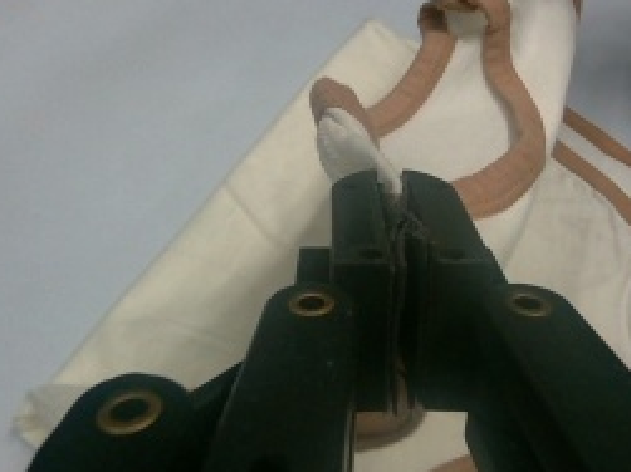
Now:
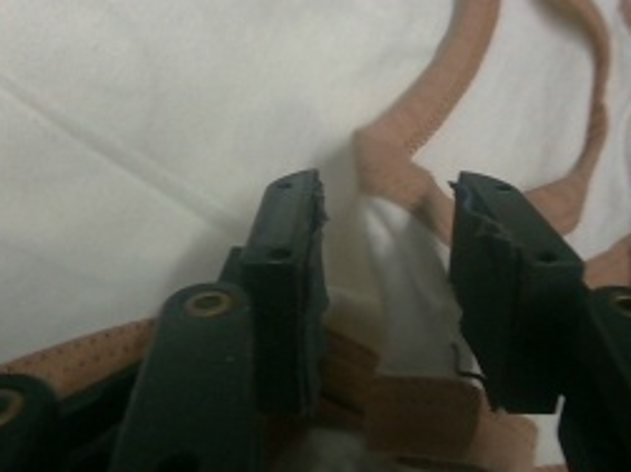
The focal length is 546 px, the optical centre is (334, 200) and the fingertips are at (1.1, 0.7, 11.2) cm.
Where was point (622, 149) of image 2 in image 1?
[624, 320]
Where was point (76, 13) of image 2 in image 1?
[214, 279]
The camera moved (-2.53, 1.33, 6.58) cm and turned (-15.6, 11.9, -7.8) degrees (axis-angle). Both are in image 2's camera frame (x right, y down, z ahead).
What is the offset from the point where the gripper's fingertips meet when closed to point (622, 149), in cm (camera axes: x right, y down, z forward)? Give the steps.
Match in image 1: (624, 320)
Lens distortion: small
With the camera's turn undone = (624, 320) rotated by (15.6, -11.9, 7.8) degrees = (478, 193)
Shift in x = 478 - 622 = -144 px
Pixels from centre = 478 - 334 = 144 px
Depth = (focal length * move right - pixels from centre * move ahead) / shift = (546 * (-2.53) - 144 * 6.58) / (-144) = (-1381.38 - 947.52) / (-144) = -2328.9 / (-144) = 16.2 cm
Right of the camera = (x - centre x) * depth / focal length = (622 - 334) * 16.2 / 546 = 8.5 cm
Down from the camera = (y - centre y) * depth / focal length = (149 - 200) * 16.2 / 546 = -1.5 cm
Offset = (right, down, depth) - fingertips = (8.5, -1.5, 16.2) - (1.1, 0.7, 11.2) = (7.4, -2.2, 5.0) cm
Is that point where the fingertips would close? no
